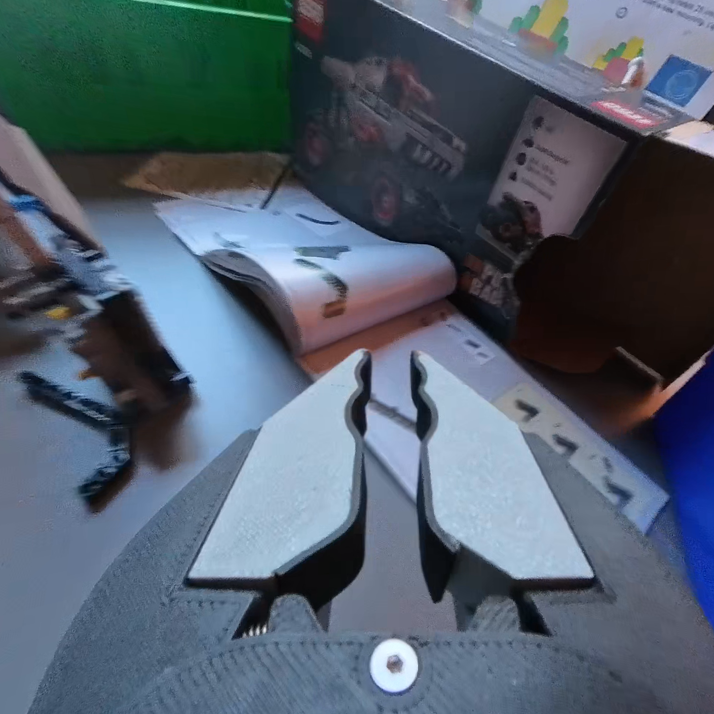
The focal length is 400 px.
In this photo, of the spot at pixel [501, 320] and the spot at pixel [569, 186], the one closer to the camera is the spot at pixel [569, 186].
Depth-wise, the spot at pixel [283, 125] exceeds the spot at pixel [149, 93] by 0.06 m.
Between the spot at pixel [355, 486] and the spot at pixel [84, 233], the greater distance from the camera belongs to the spot at pixel [84, 233].
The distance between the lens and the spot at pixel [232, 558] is 0.07 m.
